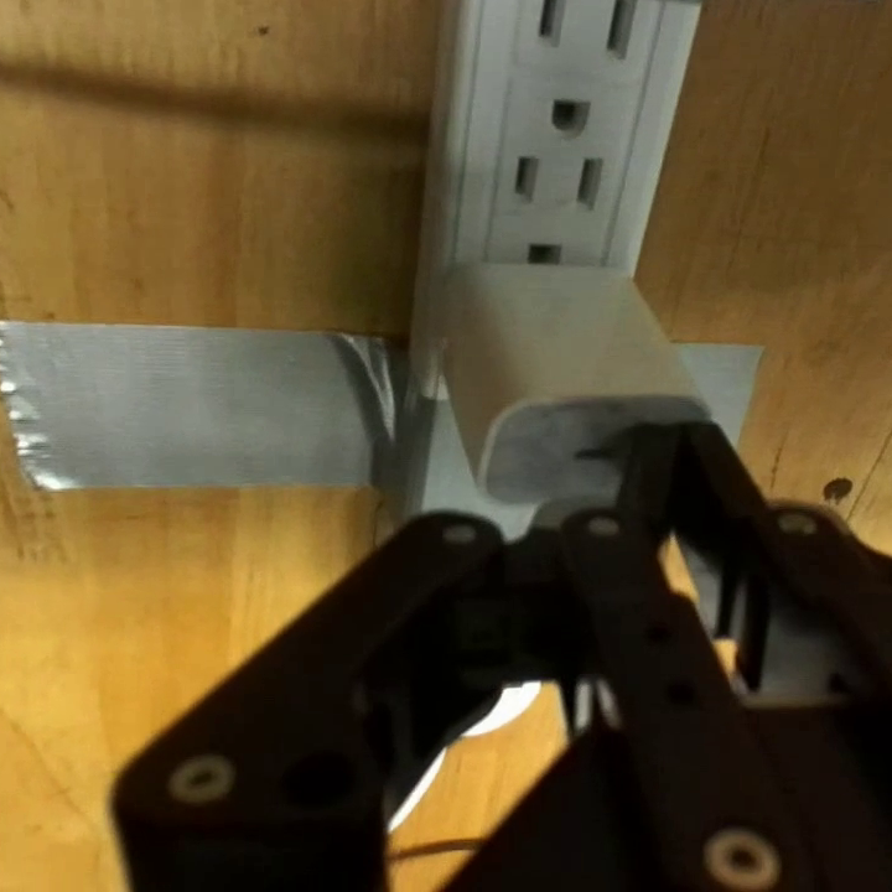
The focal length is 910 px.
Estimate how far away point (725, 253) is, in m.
0.23
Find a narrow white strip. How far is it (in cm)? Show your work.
Pixel: (553, 154)
Edge pixels: (425, 184), (651, 207)
Span in pixels = √((651 - 425)² + (207 - 184)²) = 227 px
True span ≈ 4.7 cm
Depth = focal length · true span / span in pixels = 910 · 4.7 / 227 = 18.8 cm
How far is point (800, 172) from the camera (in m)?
0.22
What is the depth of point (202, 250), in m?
0.21
